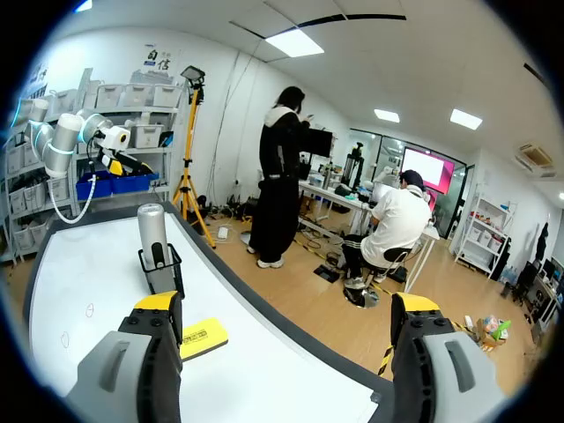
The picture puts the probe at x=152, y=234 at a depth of 0.26 m.
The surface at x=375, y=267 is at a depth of 1.31 m.
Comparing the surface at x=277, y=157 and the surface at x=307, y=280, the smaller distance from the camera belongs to the surface at x=277, y=157.
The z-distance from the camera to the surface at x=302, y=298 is 1.45 m.
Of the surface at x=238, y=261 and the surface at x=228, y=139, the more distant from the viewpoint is the surface at x=228, y=139.
